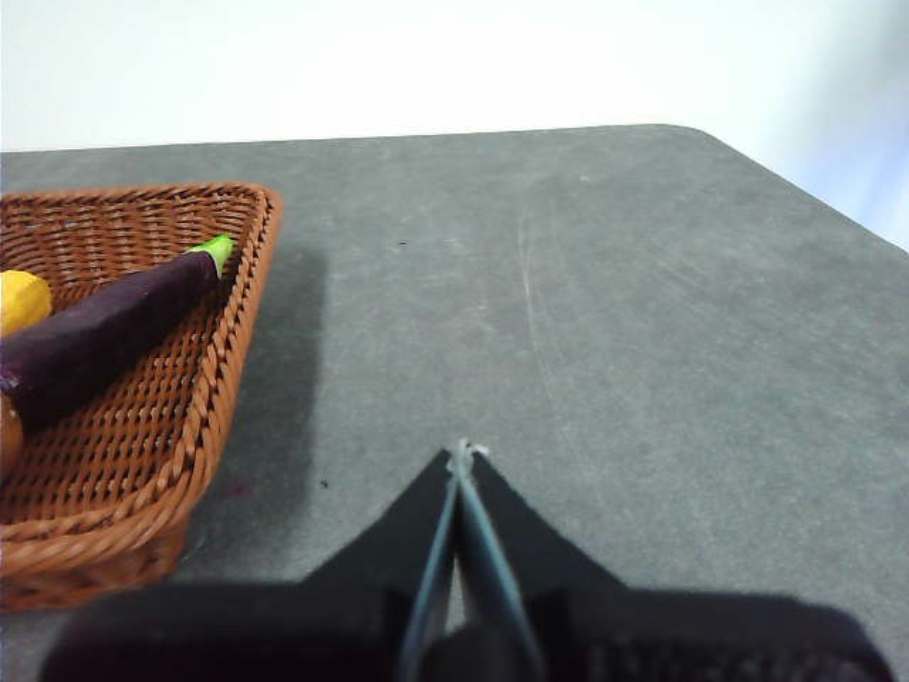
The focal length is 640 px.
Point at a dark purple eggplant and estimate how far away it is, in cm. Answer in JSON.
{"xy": [107, 334], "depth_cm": 30.2}
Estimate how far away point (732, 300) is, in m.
0.423
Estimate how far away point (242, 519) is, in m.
0.266
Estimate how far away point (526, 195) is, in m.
0.572
